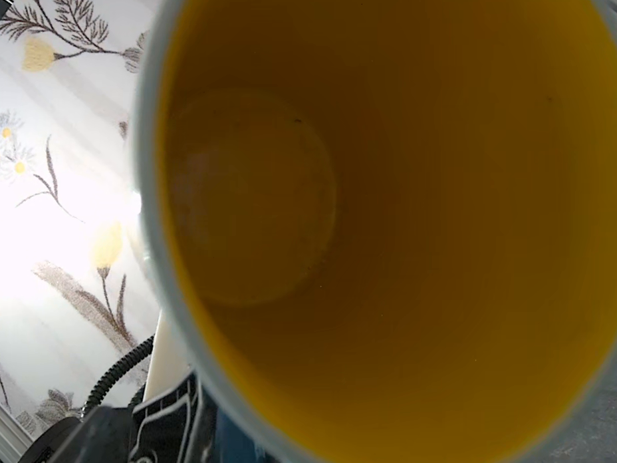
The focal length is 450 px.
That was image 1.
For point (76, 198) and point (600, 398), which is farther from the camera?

Point (76, 198).

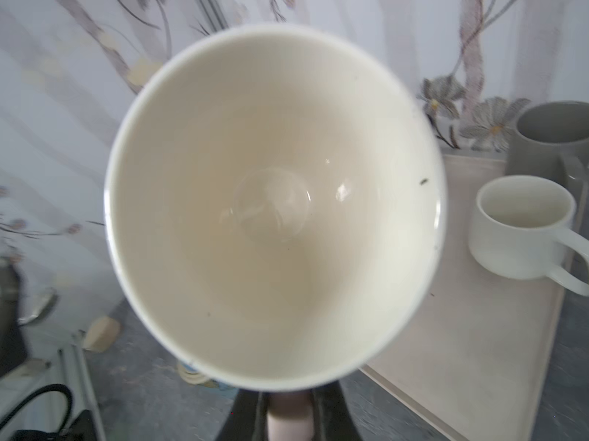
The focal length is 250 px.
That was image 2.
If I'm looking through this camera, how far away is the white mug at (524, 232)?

0.263 meters.

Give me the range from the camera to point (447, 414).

0.269 meters.

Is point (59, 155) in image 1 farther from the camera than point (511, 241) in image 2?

Yes.

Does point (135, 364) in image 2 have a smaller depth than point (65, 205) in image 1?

Yes.

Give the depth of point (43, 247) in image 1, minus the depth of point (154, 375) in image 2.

0.254 meters.

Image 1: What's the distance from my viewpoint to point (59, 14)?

0.671 meters.

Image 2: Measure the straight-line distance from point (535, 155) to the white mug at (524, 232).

0.102 meters.

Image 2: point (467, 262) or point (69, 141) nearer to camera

Point (467, 262).

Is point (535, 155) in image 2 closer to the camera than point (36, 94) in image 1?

Yes.

